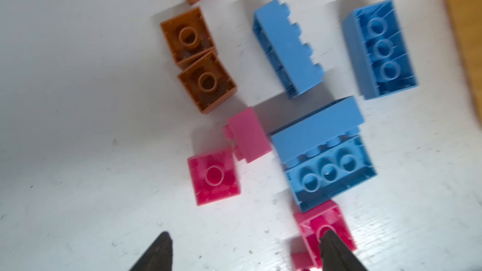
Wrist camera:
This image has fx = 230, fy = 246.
<question>Is the width of the pink square studded plastic brick at pixel (x=211, y=168) larger than 4.7 centimetres?</question>
<answer>nope</answer>
<question>From the pink lego at pixel (x=243, y=129), in which camera directions and by how much does the pink square studded plastic brick at pixel (x=211, y=168) lie? Left/right, up/down, forward/back please. Round it.</question>
<answer>2 centimetres to the left, then 3 centimetres down, then 1 centimetre forward</answer>
<question>Is the width of the pink lego at pixel (x=243, y=129) smaller than 4 centimetres?</question>
<answer>yep</answer>
